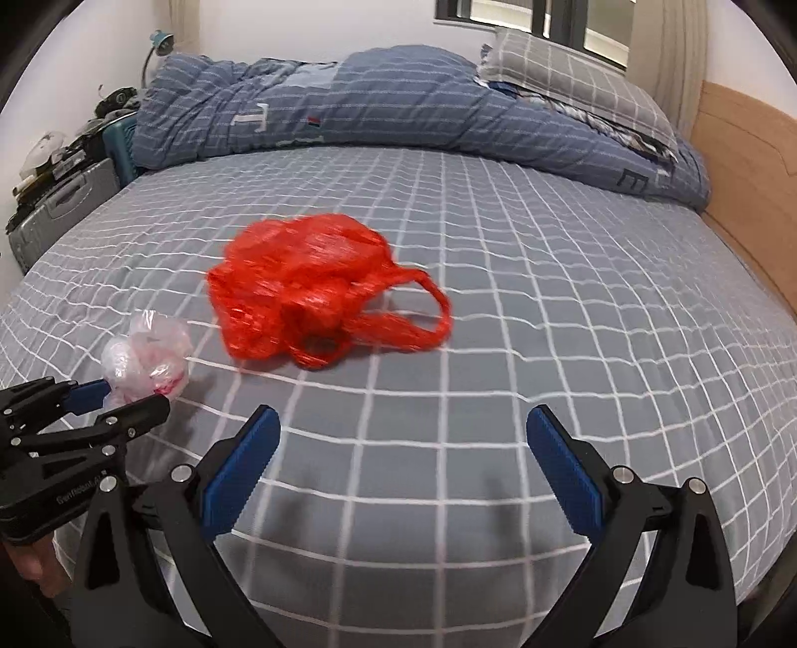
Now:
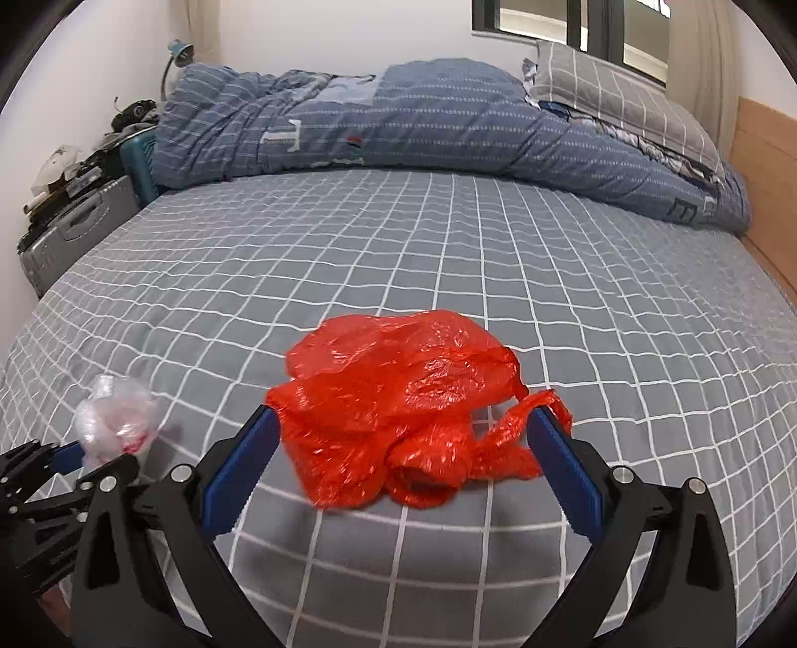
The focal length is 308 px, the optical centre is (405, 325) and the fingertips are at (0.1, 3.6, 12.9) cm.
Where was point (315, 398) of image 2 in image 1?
[235, 266]
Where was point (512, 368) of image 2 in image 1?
[382, 248]
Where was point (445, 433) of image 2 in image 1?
[321, 287]
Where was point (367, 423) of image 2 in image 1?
[272, 290]
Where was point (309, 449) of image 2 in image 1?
[229, 307]
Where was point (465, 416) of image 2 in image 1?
[338, 276]
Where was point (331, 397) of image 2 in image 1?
[246, 267]
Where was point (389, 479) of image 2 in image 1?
[286, 334]
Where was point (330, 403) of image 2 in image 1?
[245, 271]
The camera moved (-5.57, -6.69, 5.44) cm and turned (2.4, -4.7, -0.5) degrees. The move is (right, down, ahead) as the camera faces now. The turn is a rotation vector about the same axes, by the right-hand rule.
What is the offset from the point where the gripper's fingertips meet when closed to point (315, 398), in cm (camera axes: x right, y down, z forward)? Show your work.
Match in image 1: (235, 266)
Lens distortion: too large to triangulate
Estimated depth ≈ 13.8 cm
Right of the camera ≈ -4.3 cm
Down from the camera ≈ 3.4 cm
Offset = (right, down, depth) - fingertips = (-4.3, 3.4, 13.8) - (0.1, 3.6, 12.9) = (-4.4, -0.2, 0.9) cm
Would the fingertips close on that exact spot? maybe
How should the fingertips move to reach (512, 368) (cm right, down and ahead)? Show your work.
Match in image 1: (382, 248)
Lens distortion: small
With the camera's turn undone = (382, 248) rotated by (-2.4, 4.7, 0.5) degrees = (408, 262)
Shift in y = 262 - 368 = -106 px
Pixels from centre = 262 - 325 = -63 px
Depth = (focal length * move down - pixels from centre * move ahead) / shift = (308 * (-6.69) - (-63) * 5.44) / (-106) = (-2060.52 - (-342.72)) / (-106) = -1717.8 / (-106) = 16.2 cm
Right of the camera ≈ 5.9 cm
Down from the camera ≈ 2.4 cm
Offset = (right, down, depth) - fingertips = (5.9, 2.4, 16.2) - (0.1, 3.6, 12.9) = (5.8, -1.2, 3.3) cm
Would the fingertips close on that exact spot? no
